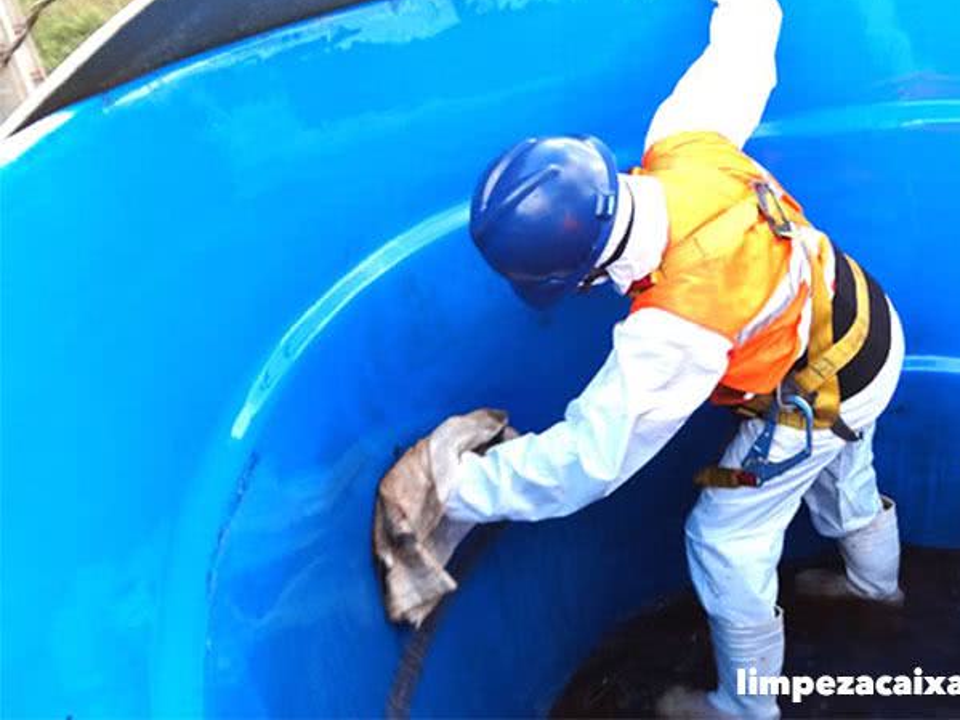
What's the grasp width for the carabiner seen at 766,436?
[A] 0.06 m
[B] 0.26 m
[C] 0.09 m
[D] 0.16 m
-> C
Does the blue hard hat seen at 547,214 measure less than 0.1 m from side to side?
[A] Yes
[B] No
-> B
Roughly how far is the rubber boot seen at 863,563 from the blue hard hat seen at 547,214 in the actual scene?
[A] 2.38 m
[B] 1.27 m
-> B
